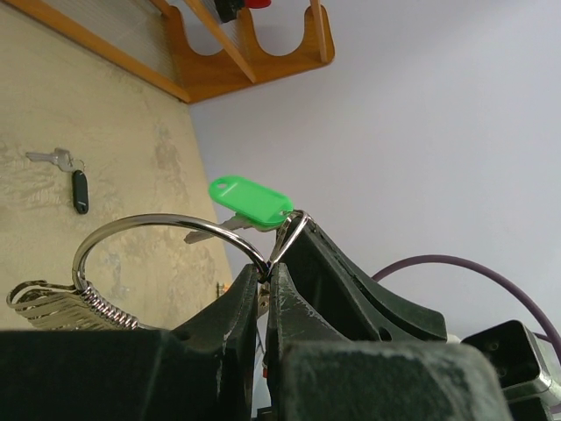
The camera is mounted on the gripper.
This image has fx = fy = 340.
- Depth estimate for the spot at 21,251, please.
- 11.3 inches.
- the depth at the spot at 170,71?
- 25.6 inches.
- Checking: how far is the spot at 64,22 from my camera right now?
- 14.5 inches.
